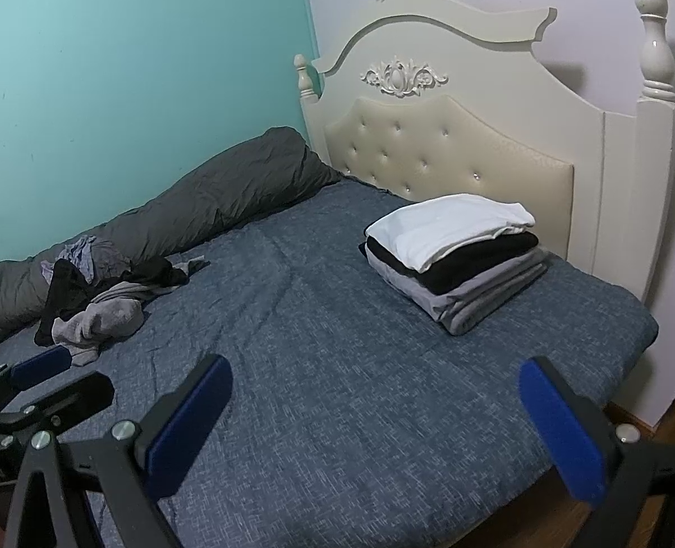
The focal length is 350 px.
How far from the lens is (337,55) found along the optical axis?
1.146 meters

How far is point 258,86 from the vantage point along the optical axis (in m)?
1.468

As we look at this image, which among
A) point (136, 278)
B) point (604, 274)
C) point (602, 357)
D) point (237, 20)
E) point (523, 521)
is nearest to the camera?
point (602, 357)

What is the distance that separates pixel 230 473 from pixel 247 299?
517 mm

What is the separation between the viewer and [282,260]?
1.052 metres

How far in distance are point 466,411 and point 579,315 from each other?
29.6 cm

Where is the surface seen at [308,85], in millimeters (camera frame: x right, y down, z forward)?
(-162, -926, 1528)

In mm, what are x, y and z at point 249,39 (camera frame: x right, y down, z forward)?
(-449, -1089, 1321)

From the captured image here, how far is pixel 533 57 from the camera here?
0.528 meters

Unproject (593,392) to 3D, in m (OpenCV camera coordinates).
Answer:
(0.398, 0.197, 0.414)

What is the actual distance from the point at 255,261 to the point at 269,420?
61.8 cm

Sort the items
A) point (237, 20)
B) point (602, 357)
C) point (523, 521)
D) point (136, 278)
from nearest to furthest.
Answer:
point (602, 357), point (523, 521), point (136, 278), point (237, 20)

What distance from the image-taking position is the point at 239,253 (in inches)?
46.52

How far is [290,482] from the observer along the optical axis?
0.455m

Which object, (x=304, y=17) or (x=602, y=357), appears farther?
(x=304, y=17)

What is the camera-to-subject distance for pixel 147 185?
55.73 inches

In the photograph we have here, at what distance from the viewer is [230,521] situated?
1.331 feet

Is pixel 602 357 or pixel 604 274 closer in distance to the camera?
pixel 602 357

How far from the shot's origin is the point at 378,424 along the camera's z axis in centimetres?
51.2

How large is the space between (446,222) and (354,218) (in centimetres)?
54.5

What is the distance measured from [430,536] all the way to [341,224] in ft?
3.165

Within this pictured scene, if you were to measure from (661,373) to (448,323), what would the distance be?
27.73 inches

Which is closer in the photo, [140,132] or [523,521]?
[523,521]
